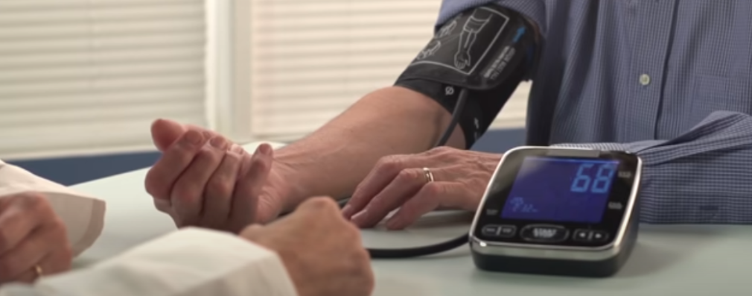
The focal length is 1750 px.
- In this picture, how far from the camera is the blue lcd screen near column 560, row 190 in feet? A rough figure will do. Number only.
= 5
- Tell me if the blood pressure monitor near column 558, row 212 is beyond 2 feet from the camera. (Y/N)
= Y
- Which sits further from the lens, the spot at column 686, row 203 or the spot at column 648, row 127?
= spot at column 648, row 127
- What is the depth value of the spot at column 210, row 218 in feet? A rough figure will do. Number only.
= 5
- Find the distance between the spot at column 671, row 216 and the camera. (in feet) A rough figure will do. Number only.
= 5
